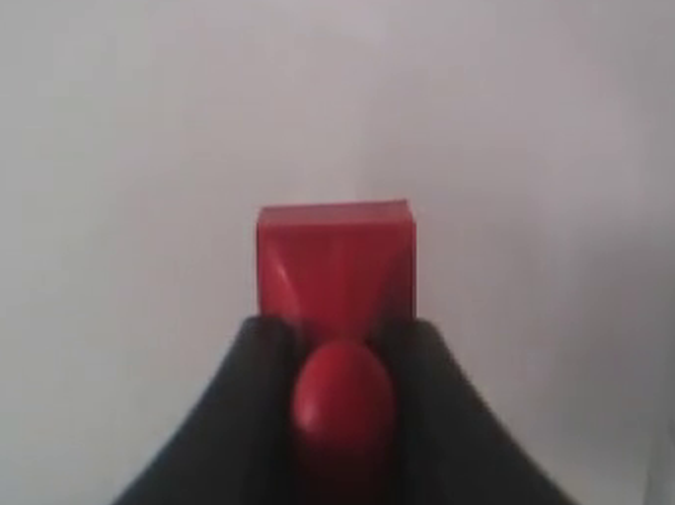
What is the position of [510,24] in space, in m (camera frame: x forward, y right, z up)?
(0.160, 0.029, 0.038)

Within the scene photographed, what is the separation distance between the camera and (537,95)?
0.162m

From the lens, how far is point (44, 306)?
16.8 cm

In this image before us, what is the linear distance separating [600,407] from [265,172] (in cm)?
7.0

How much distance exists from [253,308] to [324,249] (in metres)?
0.052

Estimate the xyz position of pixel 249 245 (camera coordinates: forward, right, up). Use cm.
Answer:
(16.6, -1.5, 0.1)

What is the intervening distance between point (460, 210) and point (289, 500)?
0.075 metres

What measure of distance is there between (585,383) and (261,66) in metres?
0.077

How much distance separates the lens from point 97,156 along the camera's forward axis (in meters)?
0.164

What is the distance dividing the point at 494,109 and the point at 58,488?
0.099 meters

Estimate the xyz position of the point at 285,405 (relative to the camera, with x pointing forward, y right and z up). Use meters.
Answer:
(0.101, -0.005, -0.016)

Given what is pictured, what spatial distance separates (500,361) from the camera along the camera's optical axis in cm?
16.8

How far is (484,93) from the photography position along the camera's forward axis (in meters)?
0.162

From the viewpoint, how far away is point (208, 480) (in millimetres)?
86

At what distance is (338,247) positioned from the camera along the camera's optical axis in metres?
0.118

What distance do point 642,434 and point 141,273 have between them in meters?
0.090

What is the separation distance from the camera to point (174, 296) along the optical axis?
0.549 ft

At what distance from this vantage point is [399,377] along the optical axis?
10.5 centimetres
